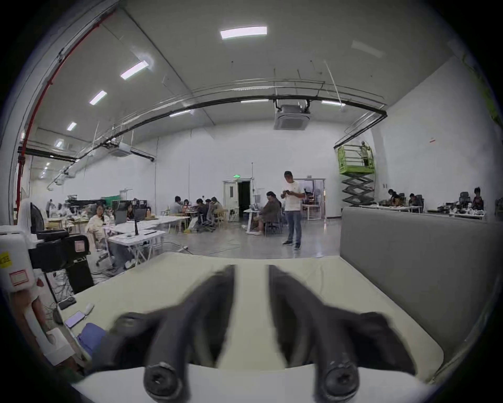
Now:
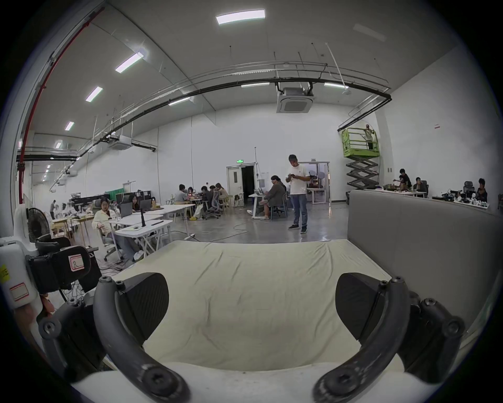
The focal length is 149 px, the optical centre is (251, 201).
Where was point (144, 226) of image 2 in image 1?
[137, 235]
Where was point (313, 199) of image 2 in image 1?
[308, 216]
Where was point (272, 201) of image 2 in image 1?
[267, 217]
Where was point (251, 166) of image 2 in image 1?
[248, 181]
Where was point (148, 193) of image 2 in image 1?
[144, 202]
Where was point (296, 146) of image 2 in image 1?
[292, 162]
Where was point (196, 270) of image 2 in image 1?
[186, 281]
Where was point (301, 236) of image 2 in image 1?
[294, 252]
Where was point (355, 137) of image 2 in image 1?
[351, 154]
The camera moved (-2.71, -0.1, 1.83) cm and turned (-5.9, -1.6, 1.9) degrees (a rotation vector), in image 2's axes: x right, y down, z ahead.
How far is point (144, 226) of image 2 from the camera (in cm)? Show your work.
In image 1: (137, 235)
Lens distortion: too large to triangulate
Depth by eye ≈ 136.0 cm
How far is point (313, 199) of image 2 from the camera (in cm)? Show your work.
In image 1: (308, 216)
Lens distortion: small
With the camera's turn undone = (308, 216) rotated by (5.9, 1.6, -1.9) degrees = (313, 199)
Disparity in x = 313 - 313 = 0 px, too small to triangulate
Depth by eye ≈ 693.5 cm
